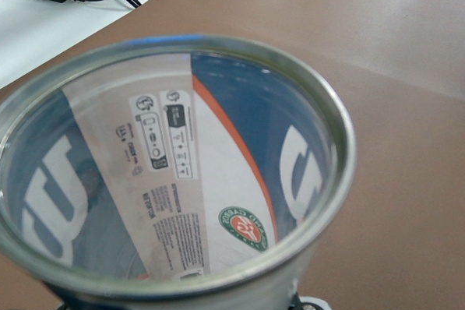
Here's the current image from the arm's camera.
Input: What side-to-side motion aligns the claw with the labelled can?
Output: Left: 0.019 m.
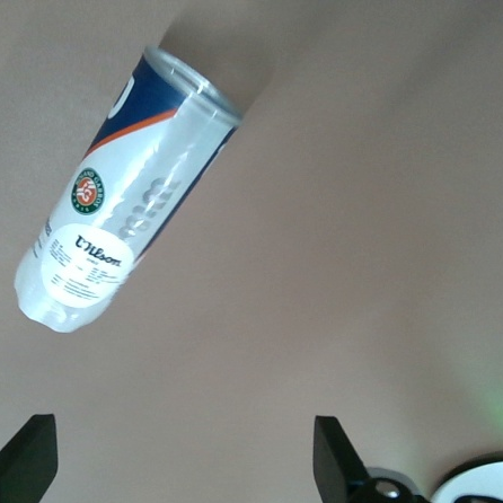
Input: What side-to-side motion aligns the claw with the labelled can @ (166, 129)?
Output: Left: 0.017 m.
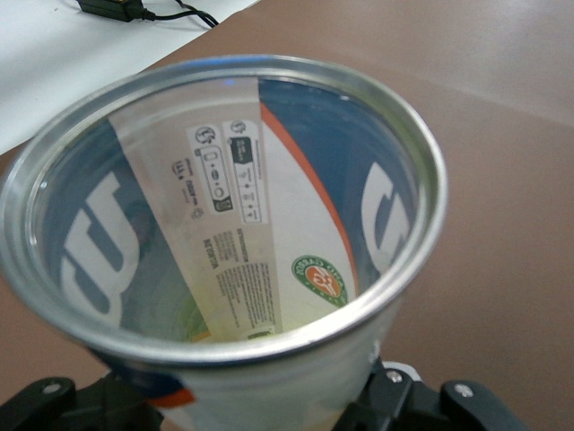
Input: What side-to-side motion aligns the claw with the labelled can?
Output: Left: 0.022 m.
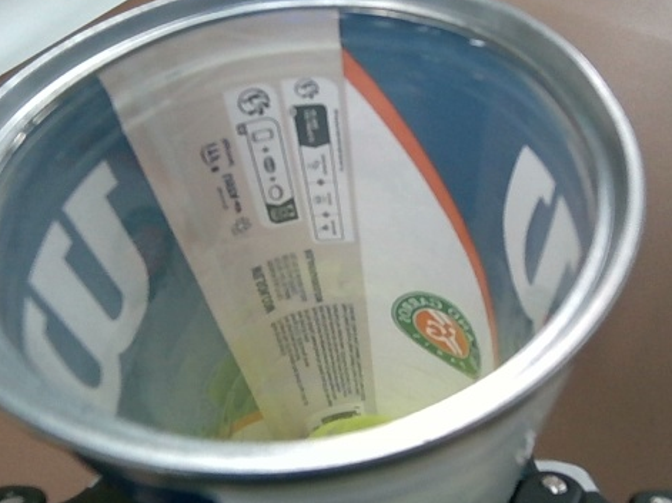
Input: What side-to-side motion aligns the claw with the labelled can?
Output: Left: 0.022 m.
